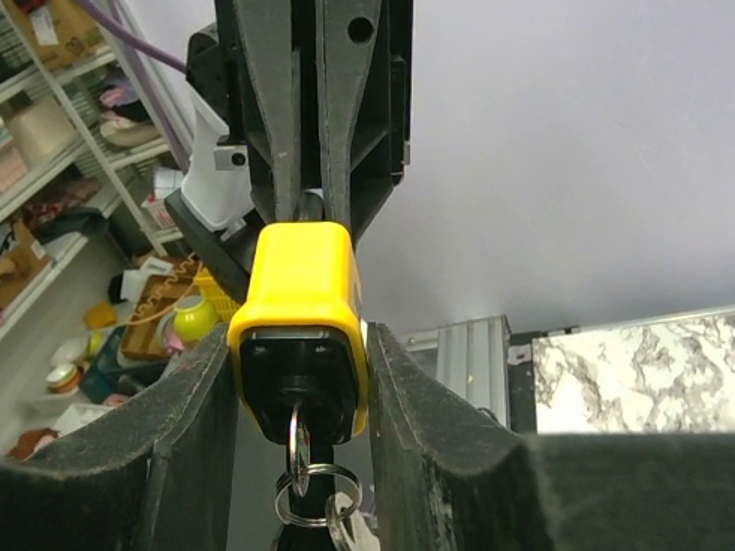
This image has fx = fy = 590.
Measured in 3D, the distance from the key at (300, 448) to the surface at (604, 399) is 630 mm.
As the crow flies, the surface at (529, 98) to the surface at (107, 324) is 2468 mm.
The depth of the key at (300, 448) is 121 mm.
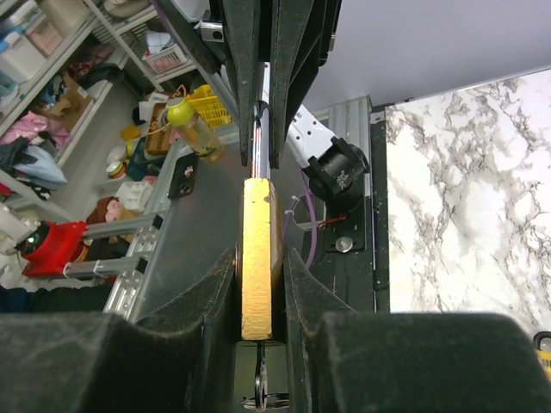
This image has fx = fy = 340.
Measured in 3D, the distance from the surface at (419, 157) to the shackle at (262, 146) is 541 mm.
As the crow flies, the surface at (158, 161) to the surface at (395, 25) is 1800 mm.
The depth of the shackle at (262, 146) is 153 mm.
